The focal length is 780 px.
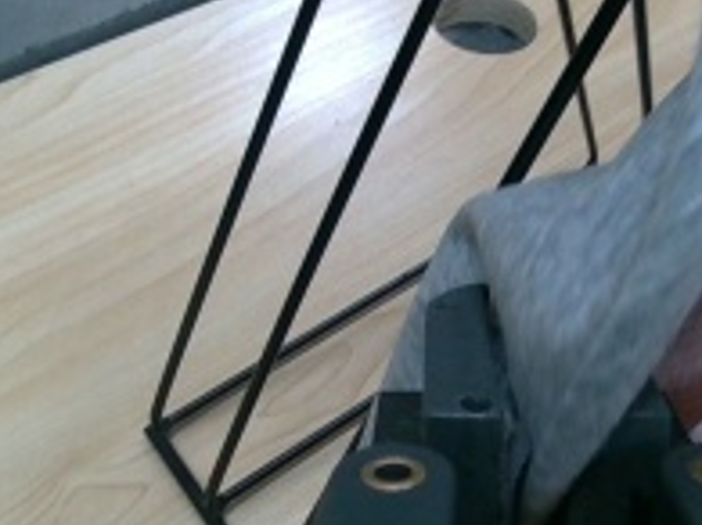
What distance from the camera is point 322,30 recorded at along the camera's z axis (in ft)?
1.175

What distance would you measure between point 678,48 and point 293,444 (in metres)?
0.259

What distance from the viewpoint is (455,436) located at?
0.077 metres

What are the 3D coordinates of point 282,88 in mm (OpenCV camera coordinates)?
(-15, -39, 183)

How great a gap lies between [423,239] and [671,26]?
0.604 feet

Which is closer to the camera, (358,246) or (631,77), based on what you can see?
(358,246)

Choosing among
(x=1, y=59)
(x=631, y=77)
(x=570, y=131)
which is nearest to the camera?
(x=570, y=131)

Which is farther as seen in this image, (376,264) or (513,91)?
(513,91)

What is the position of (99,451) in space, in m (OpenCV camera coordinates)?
(-0.072, 0.055, 0.232)

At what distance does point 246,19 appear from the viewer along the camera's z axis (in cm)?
36.3

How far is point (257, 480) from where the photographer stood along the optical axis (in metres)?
0.223

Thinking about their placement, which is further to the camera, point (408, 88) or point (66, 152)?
point (408, 88)

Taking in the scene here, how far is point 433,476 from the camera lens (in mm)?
68

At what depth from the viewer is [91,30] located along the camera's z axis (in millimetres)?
1320

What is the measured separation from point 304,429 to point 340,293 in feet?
0.172

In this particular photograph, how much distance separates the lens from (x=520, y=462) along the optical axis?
81 millimetres

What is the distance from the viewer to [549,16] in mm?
369

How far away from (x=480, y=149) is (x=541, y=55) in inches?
2.75

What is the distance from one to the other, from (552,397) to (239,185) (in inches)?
4.70

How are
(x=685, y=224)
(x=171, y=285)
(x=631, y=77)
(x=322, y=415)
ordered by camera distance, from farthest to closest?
(x=631, y=77) → (x=171, y=285) → (x=322, y=415) → (x=685, y=224)

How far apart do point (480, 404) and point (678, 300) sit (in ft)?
0.075

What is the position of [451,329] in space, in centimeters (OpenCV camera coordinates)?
(1.3, 0.8, 9.7)

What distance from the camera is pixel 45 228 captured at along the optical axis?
0.937ft
